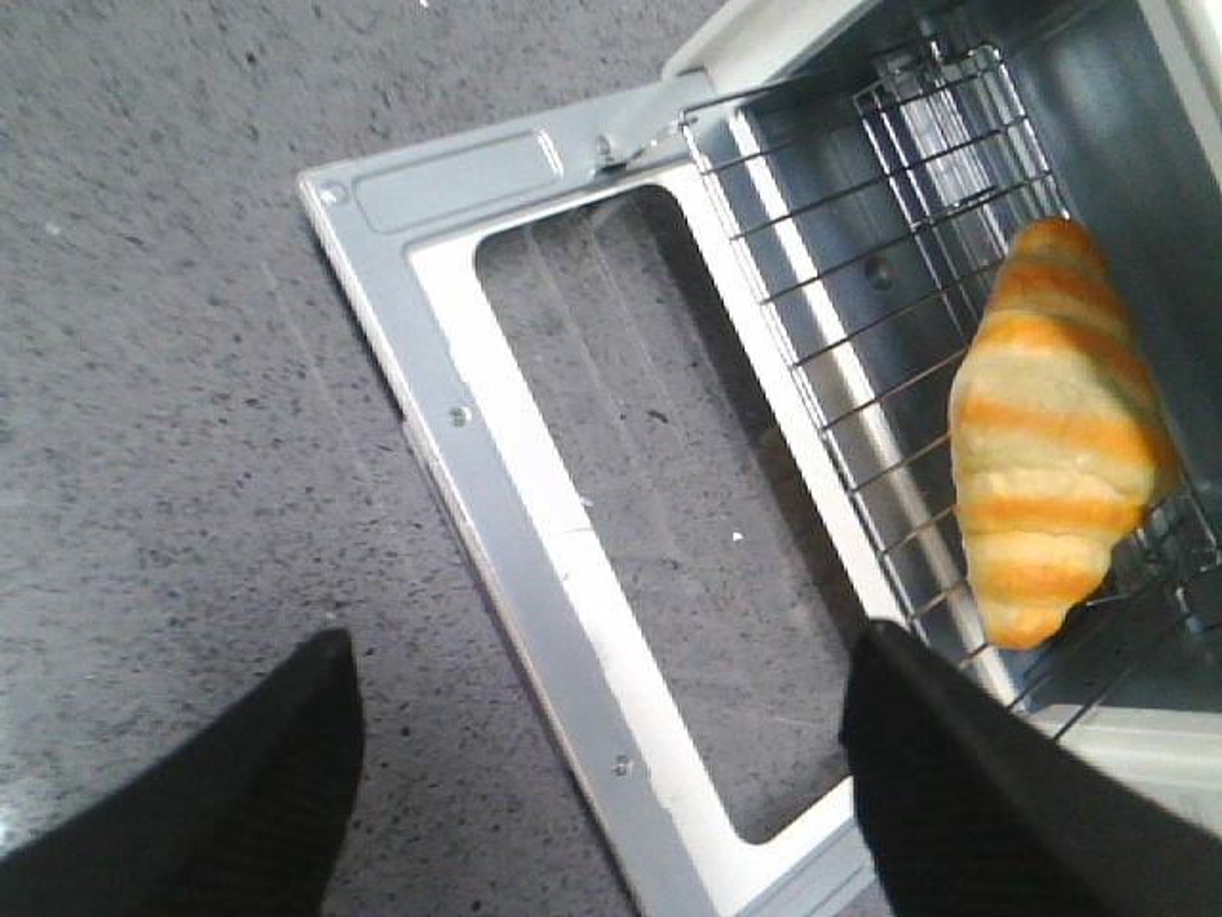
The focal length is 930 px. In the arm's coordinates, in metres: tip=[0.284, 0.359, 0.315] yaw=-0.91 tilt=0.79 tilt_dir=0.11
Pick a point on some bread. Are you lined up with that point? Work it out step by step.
Bread: at (1062, 449)
Where the gripper would land if it went straight down: (320, 720)
Gap right in the picture ≈ 0.200 m
Gap up in the picture ≈ 0.074 m
Picture right, in the arm's axes = (cos(yaw), sin(yaw)) = (cos(-0.91), sin(-0.91)) = (0.614, -0.790)
Picture up, in the arm's axes = (-sin(yaw), cos(yaw)) = (0.790, 0.614)
Move = gap right × picture right + gap up × picture up = 0.200 × (0.614, -0.790) + 0.074 × (0.790, 0.614) = (0.181, -0.113) m
New position = tip + move = (0.284, 0.359) + (0.181, -0.113) = (0.465, 0.246) m
Distance to move = √(0.181² + (-0.113)²) = 0.213 m
Lined up (within 0.02 m)? 0.213 ≥ 0.02, so no
